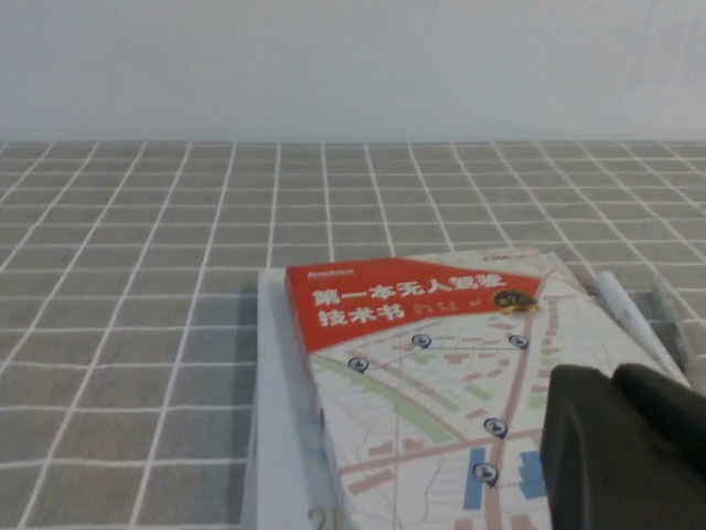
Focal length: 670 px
(1) Need to know if the map-covered book at pixel x=441, y=375 is further from the camera than the spot at pixel x=530, y=19. Return JSON.
Solution: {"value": false}
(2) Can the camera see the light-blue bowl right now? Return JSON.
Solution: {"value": false}
